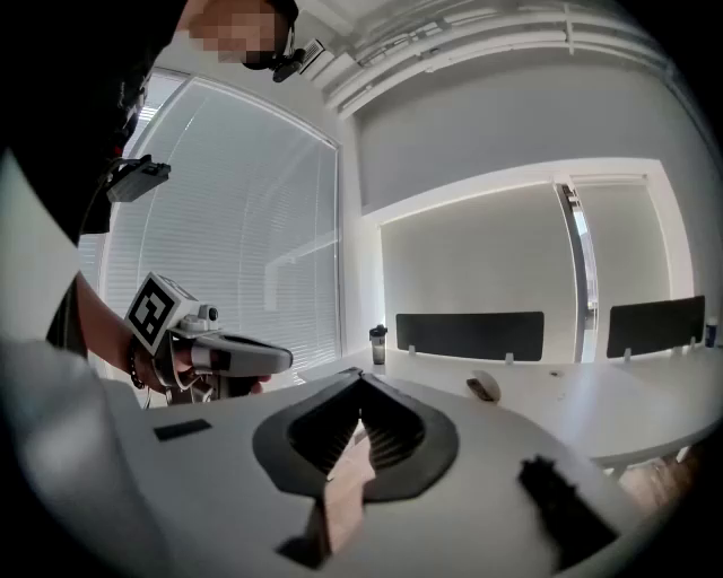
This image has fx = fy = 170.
The camera is separated from point (481, 239) by 91 centimeters.
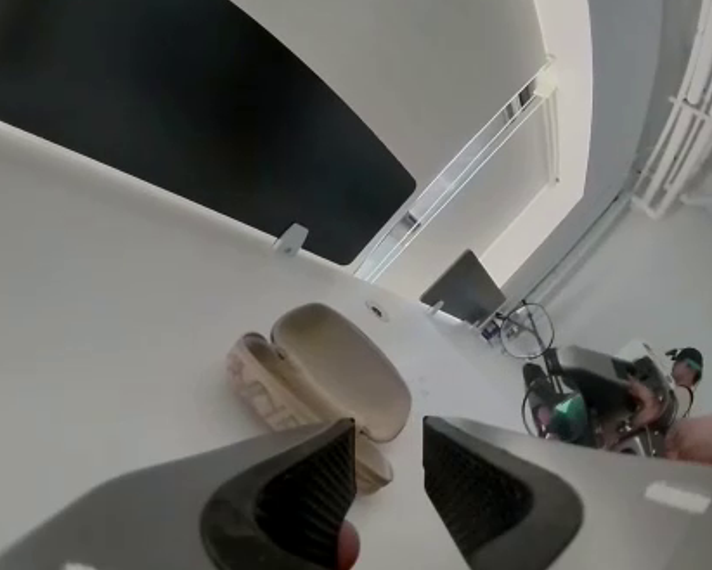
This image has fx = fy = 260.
The camera is separated from point (579, 278) by 228 centimeters.
